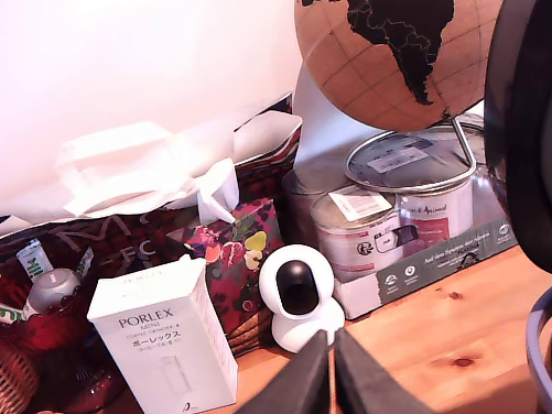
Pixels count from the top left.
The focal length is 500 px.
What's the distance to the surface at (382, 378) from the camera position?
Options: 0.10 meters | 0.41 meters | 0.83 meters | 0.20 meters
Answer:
0.10 meters
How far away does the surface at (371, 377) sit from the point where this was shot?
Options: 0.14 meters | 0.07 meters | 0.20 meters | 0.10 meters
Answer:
0.10 meters
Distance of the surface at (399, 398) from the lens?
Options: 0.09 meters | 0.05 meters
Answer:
0.09 meters
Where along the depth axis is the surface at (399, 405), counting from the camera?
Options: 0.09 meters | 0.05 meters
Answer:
0.09 meters
